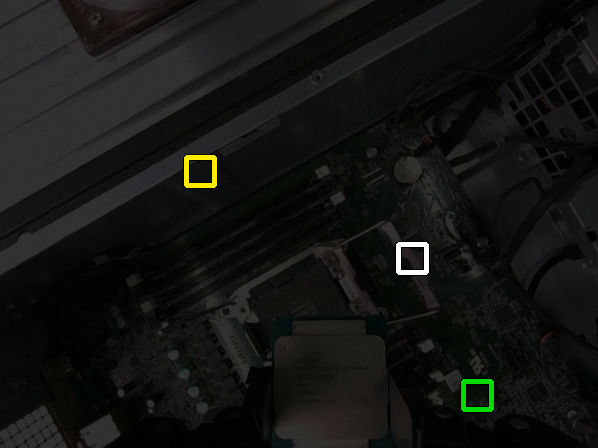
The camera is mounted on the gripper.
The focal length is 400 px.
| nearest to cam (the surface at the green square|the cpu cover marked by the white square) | the cpu cover marked by the white square |
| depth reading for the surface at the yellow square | 158mm |
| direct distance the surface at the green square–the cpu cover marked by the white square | 127mm |
